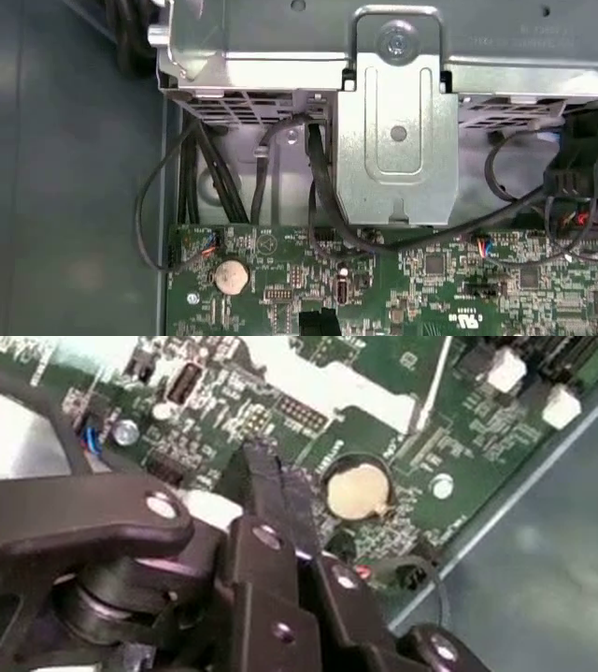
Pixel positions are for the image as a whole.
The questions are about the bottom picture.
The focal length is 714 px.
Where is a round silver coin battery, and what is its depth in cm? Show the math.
Location: (357, 489)
Endpoints: (358, 454), (358, 522)
Apparent size = 522 - 454 = 68 px
Physical size ~ 2.2 cm
Distance = focal length * physical size / apparent size = 714 * 2.2 / 68 = 23.1 cm
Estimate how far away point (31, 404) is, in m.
0.200
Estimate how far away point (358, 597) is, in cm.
12.4
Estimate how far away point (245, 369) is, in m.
0.206
